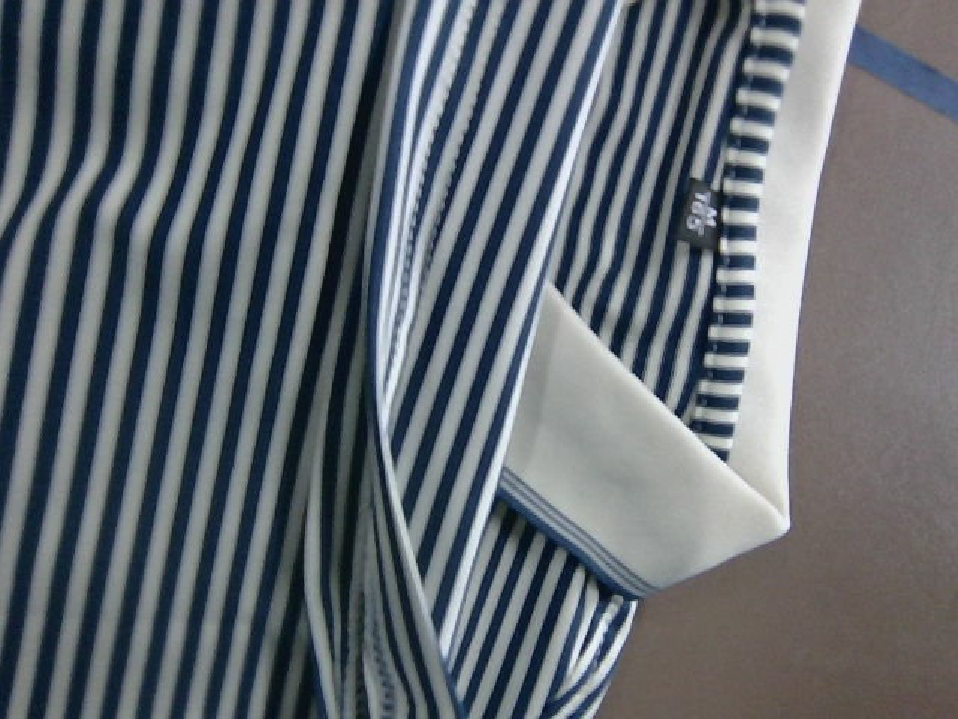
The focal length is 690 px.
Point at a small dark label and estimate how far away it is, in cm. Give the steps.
Position in the image: (699, 223)
Endpoints: (694, 246), (709, 188)
Size in pixels = √((709 − 694)² + (246 − 188)²) = 60 px
Real size ≈ 1.3 cm
Distance from the camera = focal length × real size / size in pixels = 690 × 1.3 / 60 = 14.9 cm
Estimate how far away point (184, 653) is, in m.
0.138
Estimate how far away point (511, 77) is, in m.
0.139
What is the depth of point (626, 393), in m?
0.156
